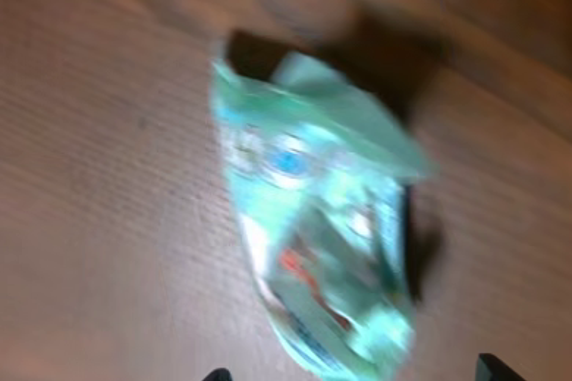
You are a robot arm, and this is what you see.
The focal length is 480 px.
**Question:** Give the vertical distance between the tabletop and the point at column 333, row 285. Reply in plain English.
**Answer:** The point at column 333, row 285 is 3.8 centimeters above the tabletop.

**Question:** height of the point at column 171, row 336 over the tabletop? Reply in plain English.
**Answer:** Relative to the tabletop, the height of the point at column 171, row 336 is 0.0 centimeters.

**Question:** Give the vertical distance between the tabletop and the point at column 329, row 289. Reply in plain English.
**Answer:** The point at column 329, row 289 is 3.8 centimeters above the tabletop.

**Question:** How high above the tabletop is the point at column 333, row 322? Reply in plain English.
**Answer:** Relative to the tabletop, the height of the point at column 333, row 322 is 3.8 centimeters.

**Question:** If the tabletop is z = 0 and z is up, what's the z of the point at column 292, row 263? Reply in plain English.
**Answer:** Measured up from the tabletop, the point at column 292, row 263 is at 4.0 centimeters.

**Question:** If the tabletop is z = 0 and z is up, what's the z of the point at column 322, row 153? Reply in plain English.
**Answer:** The point at column 322, row 153 is 3.6 centimeters above the tabletop.

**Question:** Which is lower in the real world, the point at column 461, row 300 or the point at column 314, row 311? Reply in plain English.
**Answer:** The one that's lower is the point at column 461, row 300.

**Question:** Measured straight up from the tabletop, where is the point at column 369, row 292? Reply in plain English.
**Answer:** The point at column 369, row 292 is 3.4 centimeters above the tabletop.

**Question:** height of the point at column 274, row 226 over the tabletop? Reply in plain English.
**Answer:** Relative to the tabletop, the height of the point at column 274, row 226 is 4.0 centimeters.

